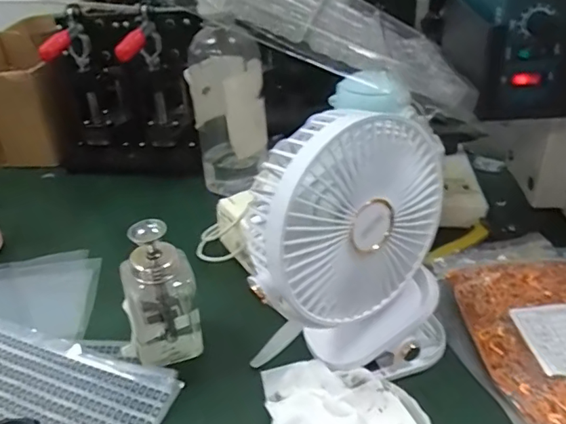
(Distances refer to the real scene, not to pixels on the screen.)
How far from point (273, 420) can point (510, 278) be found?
0.239 m

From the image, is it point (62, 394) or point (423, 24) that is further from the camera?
point (423, 24)

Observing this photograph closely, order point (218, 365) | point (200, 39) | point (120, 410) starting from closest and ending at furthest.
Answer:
point (120, 410), point (218, 365), point (200, 39)

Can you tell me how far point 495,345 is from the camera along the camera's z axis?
0.413 meters

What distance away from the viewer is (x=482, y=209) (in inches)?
22.82

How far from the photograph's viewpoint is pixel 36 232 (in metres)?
0.706

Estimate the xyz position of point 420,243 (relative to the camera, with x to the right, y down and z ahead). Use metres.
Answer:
(0.102, 0.024, 0.392)

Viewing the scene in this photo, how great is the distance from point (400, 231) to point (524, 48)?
20.4 cm

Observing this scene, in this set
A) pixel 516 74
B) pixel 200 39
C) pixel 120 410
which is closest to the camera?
pixel 120 410

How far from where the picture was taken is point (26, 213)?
705 millimetres

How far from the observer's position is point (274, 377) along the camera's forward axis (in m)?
0.396

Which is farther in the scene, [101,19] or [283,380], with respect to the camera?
[101,19]

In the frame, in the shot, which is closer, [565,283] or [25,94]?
[565,283]

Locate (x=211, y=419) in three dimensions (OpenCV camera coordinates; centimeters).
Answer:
(-5.3, 15.2, 36.8)

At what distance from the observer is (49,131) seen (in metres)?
0.771

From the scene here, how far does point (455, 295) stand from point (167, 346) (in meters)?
0.254

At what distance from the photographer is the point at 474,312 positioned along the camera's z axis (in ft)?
1.451

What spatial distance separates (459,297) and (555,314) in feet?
0.234

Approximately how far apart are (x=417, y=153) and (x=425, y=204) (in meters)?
0.043

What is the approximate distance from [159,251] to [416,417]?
0.219 m

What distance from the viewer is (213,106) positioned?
2.149ft

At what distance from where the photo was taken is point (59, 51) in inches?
25.18

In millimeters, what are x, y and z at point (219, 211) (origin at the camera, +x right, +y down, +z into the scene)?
(-67, 0, 523)
